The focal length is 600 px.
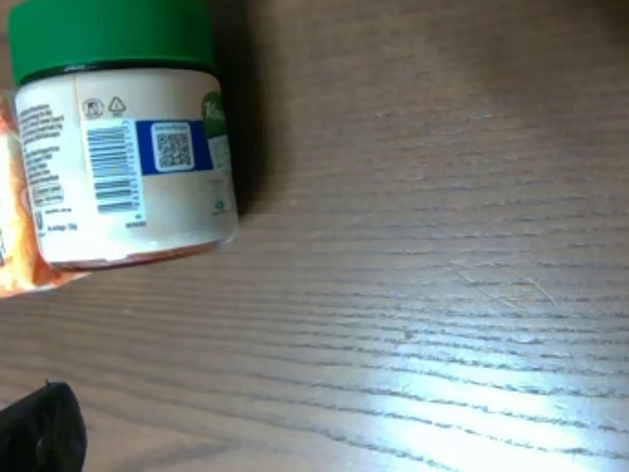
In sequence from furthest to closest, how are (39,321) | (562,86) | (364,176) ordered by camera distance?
(39,321) > (364,176) > (562,86)

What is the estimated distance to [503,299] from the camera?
199 millimetres

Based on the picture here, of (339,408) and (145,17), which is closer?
(145,17)

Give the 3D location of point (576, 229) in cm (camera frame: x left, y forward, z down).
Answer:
(-8.5, 18.4, -0.2)

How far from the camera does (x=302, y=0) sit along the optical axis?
0.213 m

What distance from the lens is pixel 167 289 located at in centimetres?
26.1

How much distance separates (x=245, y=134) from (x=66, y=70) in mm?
70

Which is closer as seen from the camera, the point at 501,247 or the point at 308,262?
the point at 501,247

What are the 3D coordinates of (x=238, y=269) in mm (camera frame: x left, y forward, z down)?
(30, 244, 13)

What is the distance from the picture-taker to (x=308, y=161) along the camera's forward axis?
22.3 cm

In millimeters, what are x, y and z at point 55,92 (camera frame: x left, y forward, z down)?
(77, 181, -43)

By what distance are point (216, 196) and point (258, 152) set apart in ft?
0.123

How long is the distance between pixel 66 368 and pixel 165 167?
0.153m

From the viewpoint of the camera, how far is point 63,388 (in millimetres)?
97

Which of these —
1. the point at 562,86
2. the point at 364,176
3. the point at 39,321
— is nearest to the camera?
the point at 562,86

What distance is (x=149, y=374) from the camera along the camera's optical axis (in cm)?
27.3

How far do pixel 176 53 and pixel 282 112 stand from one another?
0.048 m

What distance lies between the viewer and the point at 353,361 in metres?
0.227

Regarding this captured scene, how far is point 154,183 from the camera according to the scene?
187mm

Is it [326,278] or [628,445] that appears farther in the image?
[326,278]

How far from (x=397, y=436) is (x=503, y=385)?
4.6 cm

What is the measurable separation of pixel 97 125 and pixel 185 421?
0.144 metres

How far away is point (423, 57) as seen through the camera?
0.647 feet
